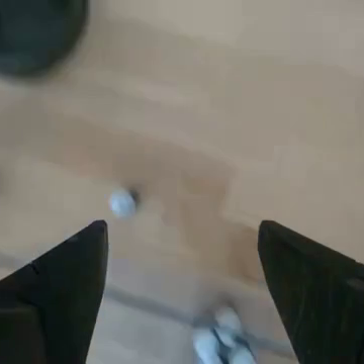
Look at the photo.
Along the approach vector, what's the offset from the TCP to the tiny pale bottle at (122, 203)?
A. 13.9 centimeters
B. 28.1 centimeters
A

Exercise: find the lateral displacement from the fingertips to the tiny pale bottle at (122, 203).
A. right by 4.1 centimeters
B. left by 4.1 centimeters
B

